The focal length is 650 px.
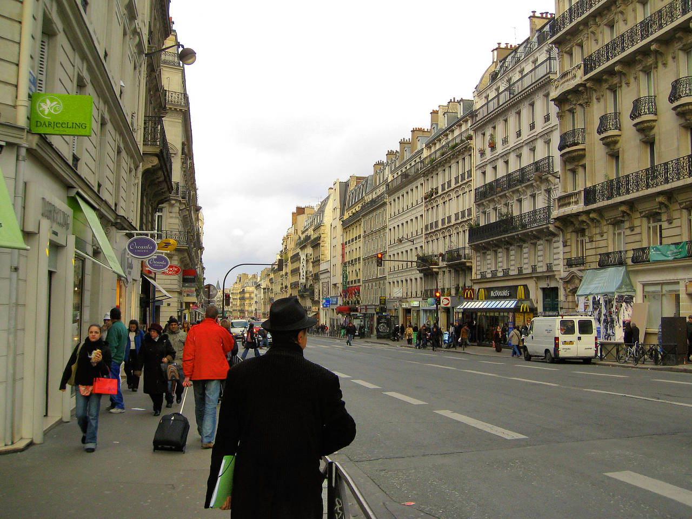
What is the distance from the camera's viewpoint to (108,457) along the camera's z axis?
779cm

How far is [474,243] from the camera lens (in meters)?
49.7

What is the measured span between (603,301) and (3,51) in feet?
103

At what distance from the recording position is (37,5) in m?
8.94

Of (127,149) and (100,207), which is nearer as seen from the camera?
(100,207)

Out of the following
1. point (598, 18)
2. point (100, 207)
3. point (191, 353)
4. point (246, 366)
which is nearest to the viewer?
point (246, 366)

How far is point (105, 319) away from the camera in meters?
13.6

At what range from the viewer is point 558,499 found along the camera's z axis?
5891mm

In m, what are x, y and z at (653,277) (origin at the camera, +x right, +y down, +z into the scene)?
(14.37, 0.82, 30.30)

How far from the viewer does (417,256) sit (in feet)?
206

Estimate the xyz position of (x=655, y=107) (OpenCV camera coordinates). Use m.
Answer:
(14.59, -7.18, 30.56)

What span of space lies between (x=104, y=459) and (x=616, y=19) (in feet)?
114

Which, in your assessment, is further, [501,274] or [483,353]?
[501,274]

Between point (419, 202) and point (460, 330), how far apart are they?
23.4 m

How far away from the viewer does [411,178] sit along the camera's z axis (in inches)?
2726

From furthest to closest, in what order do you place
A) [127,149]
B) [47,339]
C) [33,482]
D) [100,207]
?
[127,149] > [100,207] > [47,339] > [33,482]

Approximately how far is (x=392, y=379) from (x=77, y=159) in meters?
10.4

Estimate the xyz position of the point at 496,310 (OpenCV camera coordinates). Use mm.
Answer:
(10351, 3512, 44562)

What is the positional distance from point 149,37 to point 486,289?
102 ft

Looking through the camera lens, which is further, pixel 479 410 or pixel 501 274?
pixel 501 274

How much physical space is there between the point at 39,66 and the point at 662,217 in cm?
2757

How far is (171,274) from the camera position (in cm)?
2334

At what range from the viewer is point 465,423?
34.0 ft
